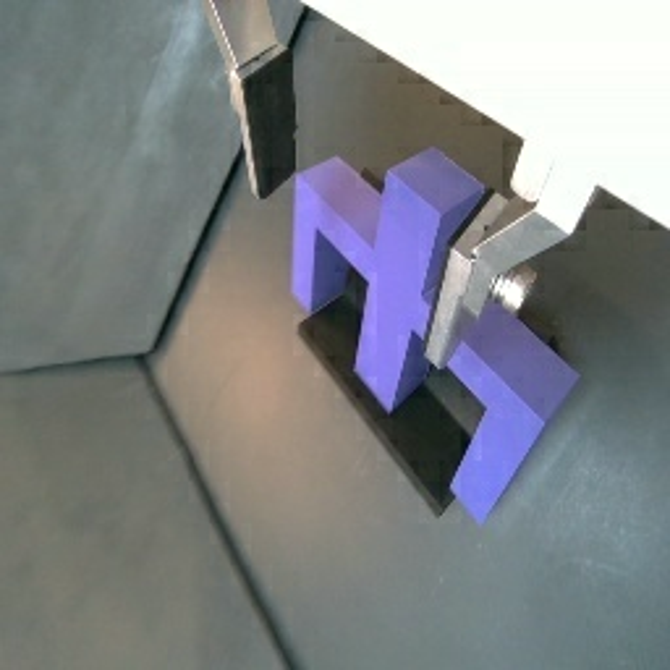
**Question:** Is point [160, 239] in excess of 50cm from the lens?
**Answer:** no

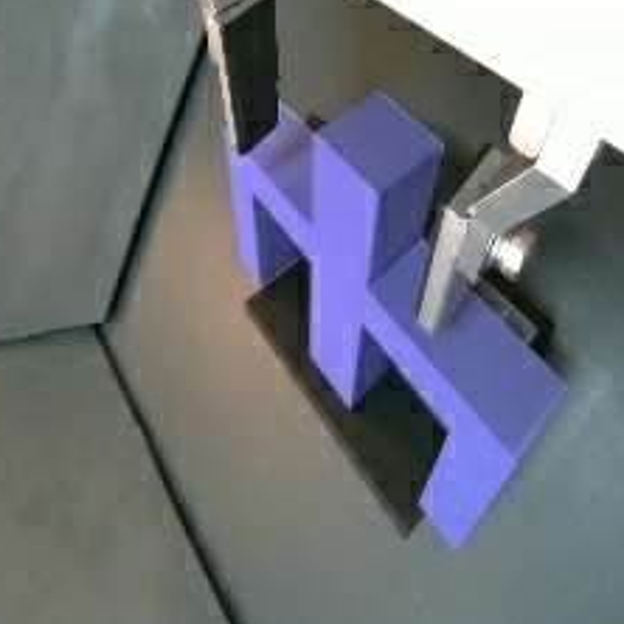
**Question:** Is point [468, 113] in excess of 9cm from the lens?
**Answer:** yes

